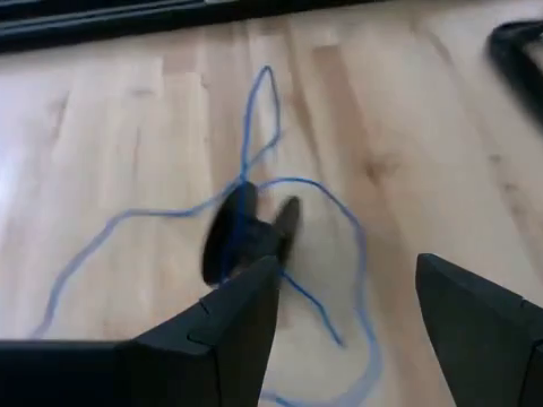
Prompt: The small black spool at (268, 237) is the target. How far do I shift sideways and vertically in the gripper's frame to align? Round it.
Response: 0.04 m left, 0.04 m down

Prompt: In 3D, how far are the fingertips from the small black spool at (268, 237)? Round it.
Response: 0.12 m

